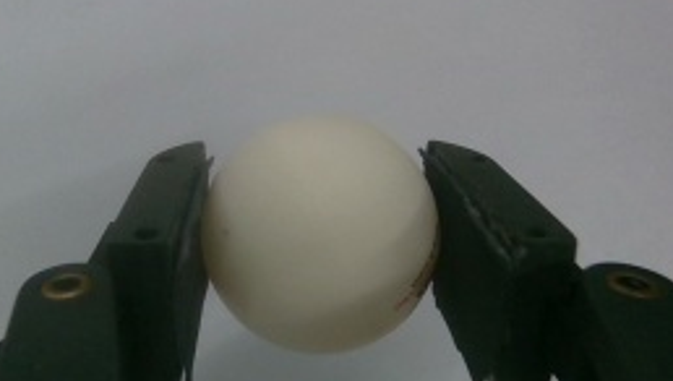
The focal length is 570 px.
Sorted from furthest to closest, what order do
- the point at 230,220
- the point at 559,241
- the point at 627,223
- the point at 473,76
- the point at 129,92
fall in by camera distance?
1. the point at 473,76
2. the point at 627,223
3. the point at 129,92
4. the point at 230,220
5. the point at 559,241

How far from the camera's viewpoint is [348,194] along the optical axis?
0.243 ft

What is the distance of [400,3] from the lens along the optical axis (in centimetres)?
24.1

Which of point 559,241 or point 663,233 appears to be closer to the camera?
point 559,241

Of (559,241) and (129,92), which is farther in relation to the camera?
(129,92)

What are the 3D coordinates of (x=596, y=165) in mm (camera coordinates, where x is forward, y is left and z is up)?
(216, -92, 9)

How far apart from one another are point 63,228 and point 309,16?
0.126 metres

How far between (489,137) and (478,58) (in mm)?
40

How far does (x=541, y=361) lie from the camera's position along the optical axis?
0.070m

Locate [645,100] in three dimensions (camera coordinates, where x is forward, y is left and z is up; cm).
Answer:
(24.3, -12.3, 3.7)

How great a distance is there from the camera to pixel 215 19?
0.689ft

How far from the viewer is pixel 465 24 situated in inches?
9.56

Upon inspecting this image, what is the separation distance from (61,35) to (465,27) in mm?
161

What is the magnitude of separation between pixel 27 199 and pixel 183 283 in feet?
0.327

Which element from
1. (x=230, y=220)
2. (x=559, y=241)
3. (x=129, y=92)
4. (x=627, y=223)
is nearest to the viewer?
(x=559, y=241)

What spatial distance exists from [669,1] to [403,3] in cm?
13.8

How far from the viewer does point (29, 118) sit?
16.8cm

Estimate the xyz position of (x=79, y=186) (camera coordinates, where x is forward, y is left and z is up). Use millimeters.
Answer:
(161, 77, 1)

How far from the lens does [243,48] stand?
0.676 feet

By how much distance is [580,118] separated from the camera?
22.8cm

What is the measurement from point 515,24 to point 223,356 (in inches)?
7.34

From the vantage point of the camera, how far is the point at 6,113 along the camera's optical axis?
167 millimetres

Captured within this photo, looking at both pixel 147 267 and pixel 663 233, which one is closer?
pixel 147 267
